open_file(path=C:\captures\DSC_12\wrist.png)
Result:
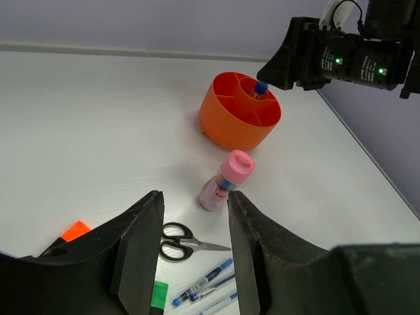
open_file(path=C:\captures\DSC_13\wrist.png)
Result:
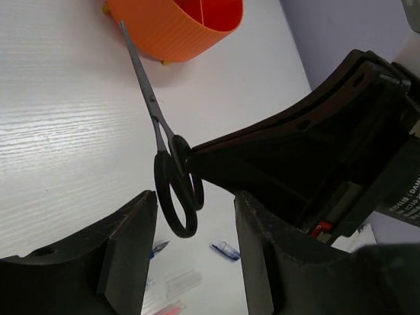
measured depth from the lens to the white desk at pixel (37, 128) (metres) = 0.25
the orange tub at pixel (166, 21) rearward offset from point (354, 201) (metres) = 0.14
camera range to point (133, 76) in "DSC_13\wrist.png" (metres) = 0.34
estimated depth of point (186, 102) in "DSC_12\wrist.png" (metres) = 0.64
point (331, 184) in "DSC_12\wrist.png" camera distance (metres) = 0.67
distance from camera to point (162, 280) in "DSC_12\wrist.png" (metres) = 0.40
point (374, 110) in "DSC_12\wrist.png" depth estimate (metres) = 0.83
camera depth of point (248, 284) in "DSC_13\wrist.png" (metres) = 0.11
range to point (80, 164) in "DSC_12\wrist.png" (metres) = 0.46
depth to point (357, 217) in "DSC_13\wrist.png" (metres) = 0.16
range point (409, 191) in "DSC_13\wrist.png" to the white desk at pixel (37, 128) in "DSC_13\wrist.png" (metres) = 0.28
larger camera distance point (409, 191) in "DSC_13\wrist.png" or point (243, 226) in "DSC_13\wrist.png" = point (409, 191) in "DSC_13\wrist.png"
